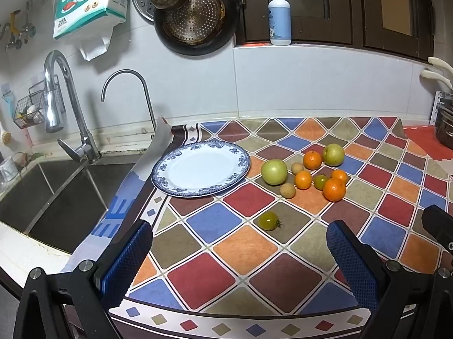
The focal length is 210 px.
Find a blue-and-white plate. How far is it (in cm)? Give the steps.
Location: (202, 168)
Edge pixels: (151, 177), (249, 161)
Apparent size = √((249 − 151)² + (177 − 161)²) = 99 px
Physical size ≈ 21.8 cm
Distance from the camera = focal length × physical size ÷ apparent size = 210 × 21.8 ÷ 99 = 46.2 cm
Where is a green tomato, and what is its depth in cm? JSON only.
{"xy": [267, 220], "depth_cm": 30.1}
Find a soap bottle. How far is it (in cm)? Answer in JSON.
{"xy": [279, 8], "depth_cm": 44.0}
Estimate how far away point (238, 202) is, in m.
0.37
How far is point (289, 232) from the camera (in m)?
0.30
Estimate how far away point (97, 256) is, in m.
0.27
